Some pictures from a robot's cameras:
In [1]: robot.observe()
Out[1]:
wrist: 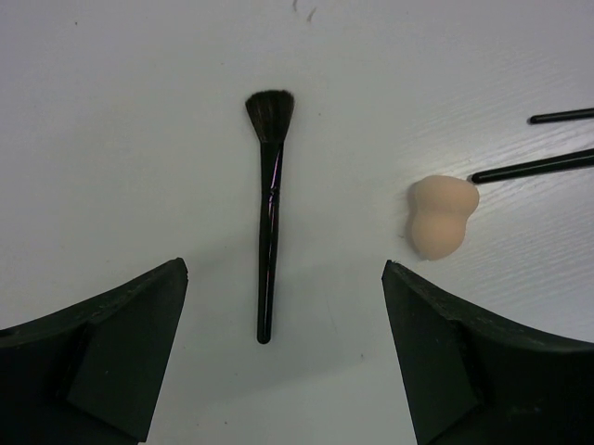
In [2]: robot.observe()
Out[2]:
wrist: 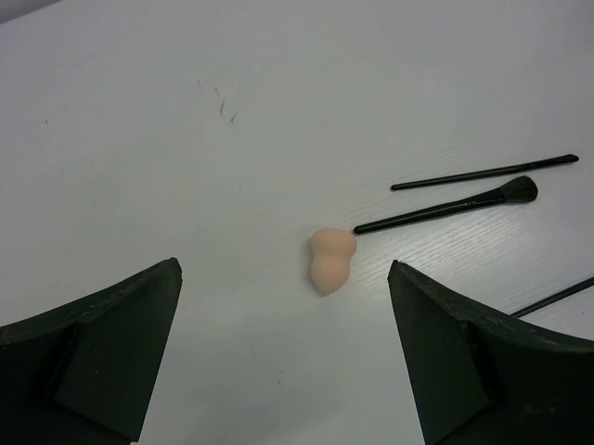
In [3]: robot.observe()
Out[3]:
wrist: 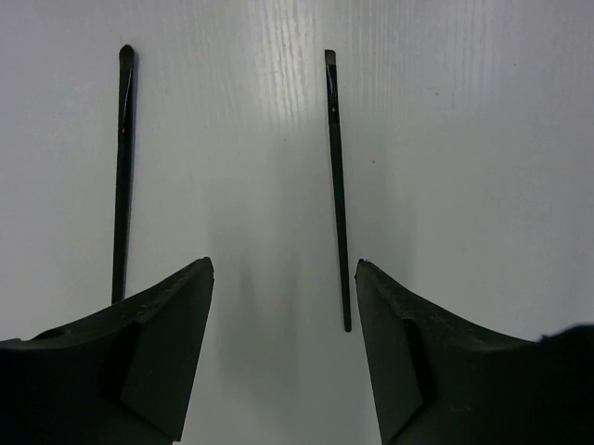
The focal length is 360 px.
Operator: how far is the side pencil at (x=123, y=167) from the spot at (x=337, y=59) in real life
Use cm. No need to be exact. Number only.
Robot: 13
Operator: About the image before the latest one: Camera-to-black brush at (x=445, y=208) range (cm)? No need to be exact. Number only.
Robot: 33
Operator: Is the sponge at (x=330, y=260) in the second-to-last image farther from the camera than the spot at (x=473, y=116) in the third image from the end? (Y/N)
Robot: Y
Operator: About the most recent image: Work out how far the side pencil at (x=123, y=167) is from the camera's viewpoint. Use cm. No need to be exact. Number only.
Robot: 21
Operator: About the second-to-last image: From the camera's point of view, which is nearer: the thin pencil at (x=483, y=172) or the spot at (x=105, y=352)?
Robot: spot at (x=105, y=352)
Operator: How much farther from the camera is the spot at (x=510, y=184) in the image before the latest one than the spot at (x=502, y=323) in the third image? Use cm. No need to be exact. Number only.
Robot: 11
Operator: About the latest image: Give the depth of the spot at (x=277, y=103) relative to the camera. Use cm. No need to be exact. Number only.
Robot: 20
